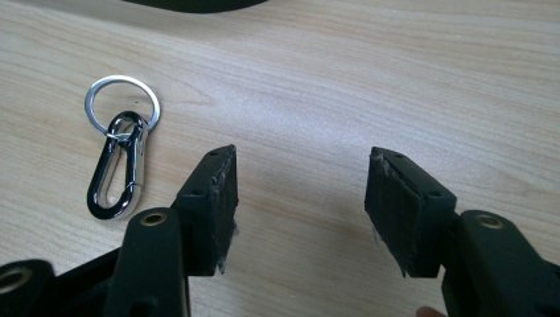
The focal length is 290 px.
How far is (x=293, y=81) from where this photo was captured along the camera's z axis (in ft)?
0.448

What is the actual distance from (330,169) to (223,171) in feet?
0.178

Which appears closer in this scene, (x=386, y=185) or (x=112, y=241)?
(x=386, y=185)

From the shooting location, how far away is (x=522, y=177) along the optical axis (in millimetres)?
118

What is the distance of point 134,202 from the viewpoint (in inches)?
4.68

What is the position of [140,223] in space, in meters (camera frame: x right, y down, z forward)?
(-0.031, 0.015, 0.065)

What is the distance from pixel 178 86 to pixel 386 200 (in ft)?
0.354

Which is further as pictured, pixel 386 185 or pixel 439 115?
pixel 439 115

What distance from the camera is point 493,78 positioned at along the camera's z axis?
0.131 m

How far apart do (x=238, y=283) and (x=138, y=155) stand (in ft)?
0.226

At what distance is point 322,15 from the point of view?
0.147 meters

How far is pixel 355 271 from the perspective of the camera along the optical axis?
11.0cm

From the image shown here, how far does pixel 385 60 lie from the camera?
0.137 metres

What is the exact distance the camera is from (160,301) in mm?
46

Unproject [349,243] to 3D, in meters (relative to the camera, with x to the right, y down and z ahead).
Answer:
(0.028, 0.034, 0.113)

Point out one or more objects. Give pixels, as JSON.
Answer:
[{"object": "keyring", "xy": [119, 164]}]

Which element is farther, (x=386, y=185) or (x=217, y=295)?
(x=217, y=295)

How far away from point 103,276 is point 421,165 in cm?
11.7
